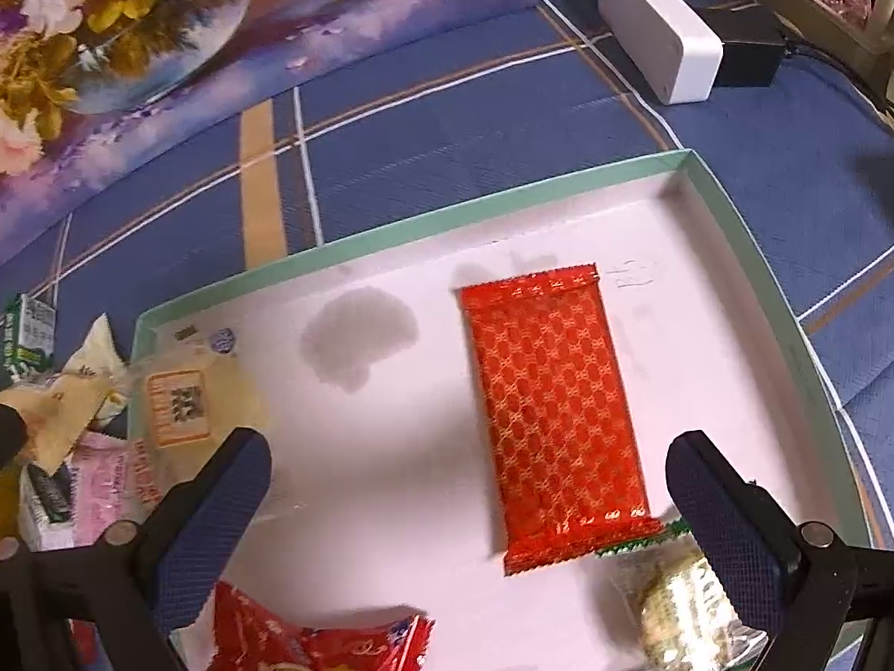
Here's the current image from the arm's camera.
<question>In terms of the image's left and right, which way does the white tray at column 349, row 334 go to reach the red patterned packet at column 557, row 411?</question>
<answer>right</answer>
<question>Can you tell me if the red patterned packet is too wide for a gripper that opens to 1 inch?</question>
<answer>yes</answer>
